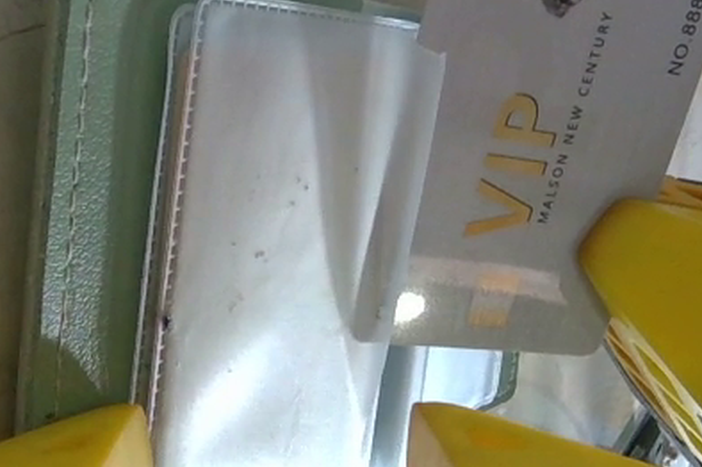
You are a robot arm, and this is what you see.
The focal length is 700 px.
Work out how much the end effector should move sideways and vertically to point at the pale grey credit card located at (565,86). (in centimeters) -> right 5.1, then up 3.3
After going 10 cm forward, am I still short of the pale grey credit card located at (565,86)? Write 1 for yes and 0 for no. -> 0
